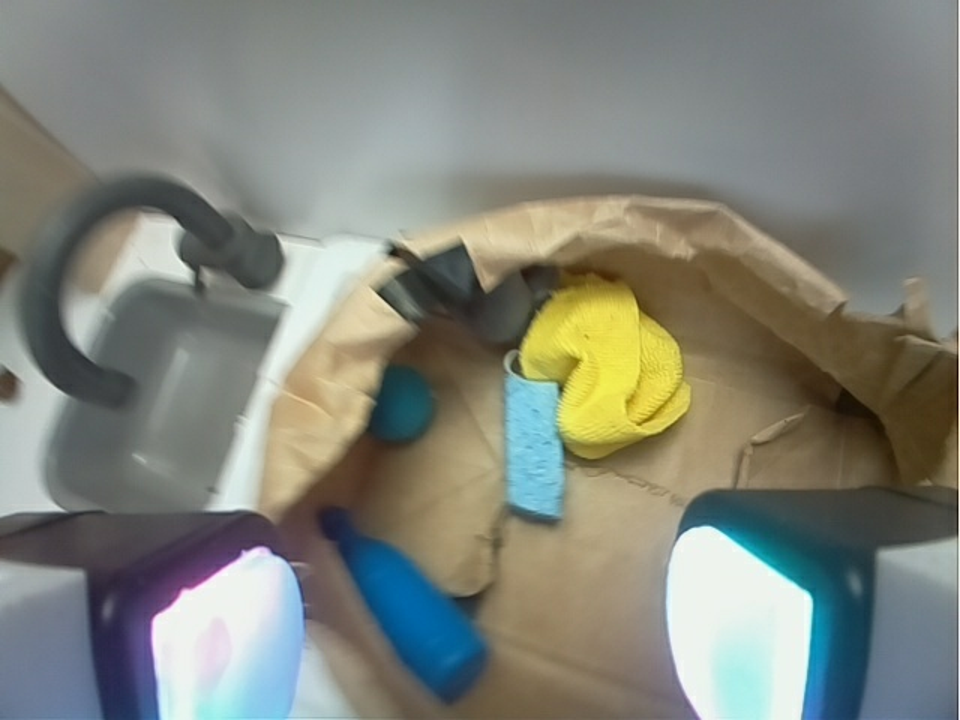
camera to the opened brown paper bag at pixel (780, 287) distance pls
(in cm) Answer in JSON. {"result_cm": 18.3}
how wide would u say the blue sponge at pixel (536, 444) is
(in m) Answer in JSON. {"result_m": 0.027}
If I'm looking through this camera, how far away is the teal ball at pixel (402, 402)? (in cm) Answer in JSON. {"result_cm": 25.5}
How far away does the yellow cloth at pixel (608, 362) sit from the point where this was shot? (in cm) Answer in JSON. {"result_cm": 23.1}
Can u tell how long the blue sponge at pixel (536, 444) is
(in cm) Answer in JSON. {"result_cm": 6.6}
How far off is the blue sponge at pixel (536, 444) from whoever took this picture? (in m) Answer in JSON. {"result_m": 0.237}
